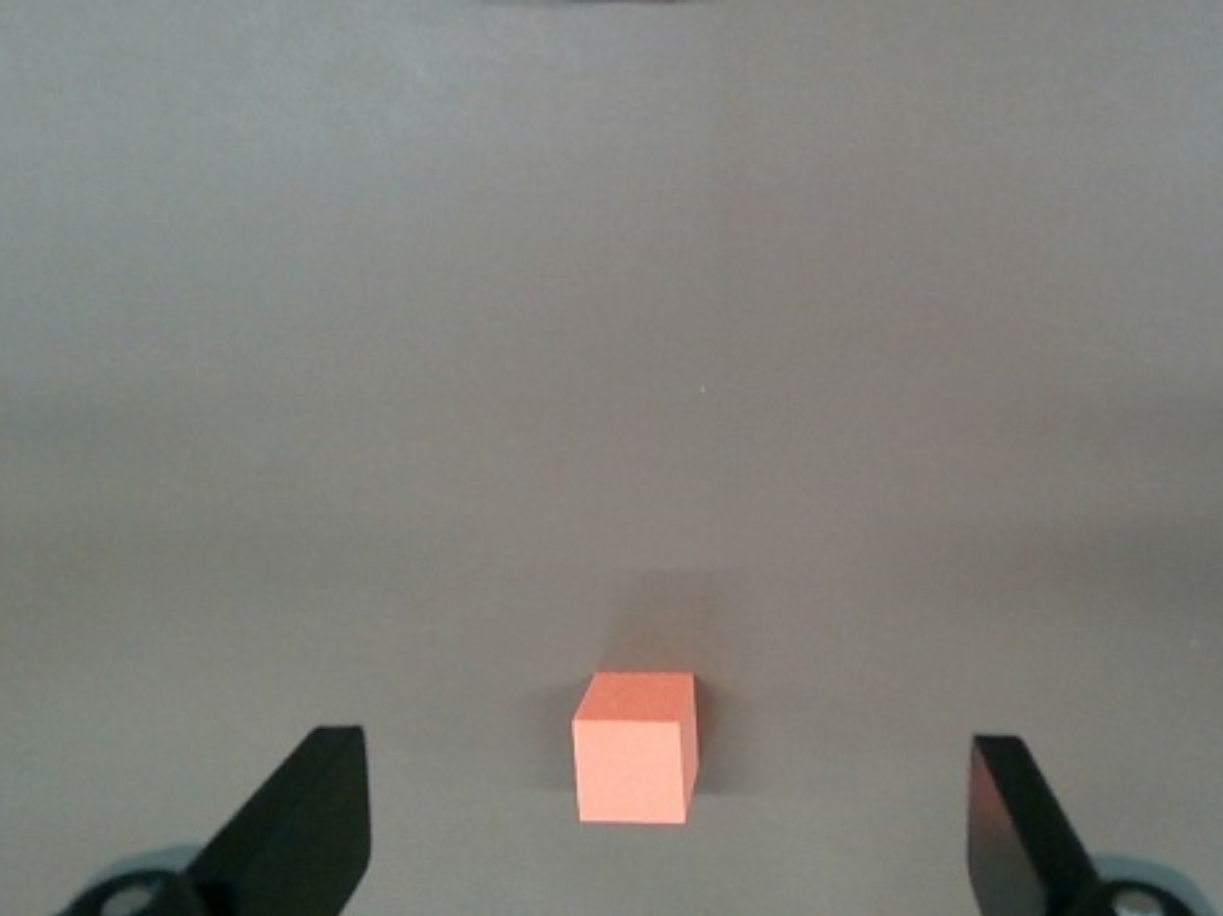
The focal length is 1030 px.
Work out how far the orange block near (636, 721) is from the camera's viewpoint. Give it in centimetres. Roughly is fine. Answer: 57 cm
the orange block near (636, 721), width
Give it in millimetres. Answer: 68 mm
